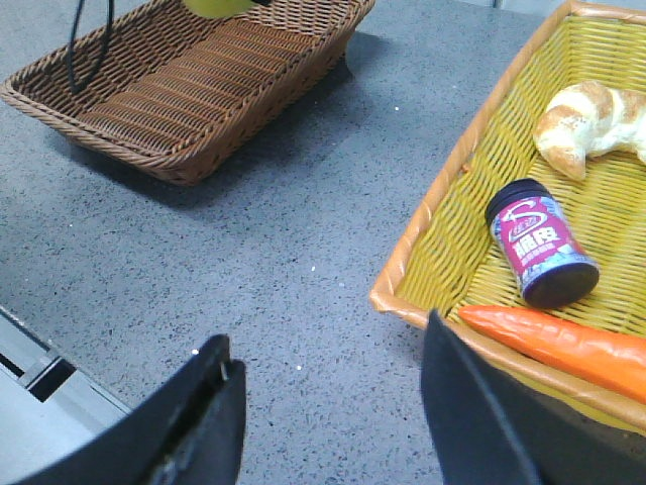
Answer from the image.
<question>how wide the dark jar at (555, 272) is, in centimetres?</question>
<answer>About 4 cm across.</answer>
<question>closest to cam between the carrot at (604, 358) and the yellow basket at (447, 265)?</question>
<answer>The carrot is closer to the camera.</answer>
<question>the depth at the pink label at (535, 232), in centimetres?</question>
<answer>It's 32 cm away.</answer>
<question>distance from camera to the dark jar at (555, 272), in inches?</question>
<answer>The camera is 12 in from the dark jar at (555, 272).</answer>
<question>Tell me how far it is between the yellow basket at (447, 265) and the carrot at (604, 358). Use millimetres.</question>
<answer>Just about 103 mm.</answer>
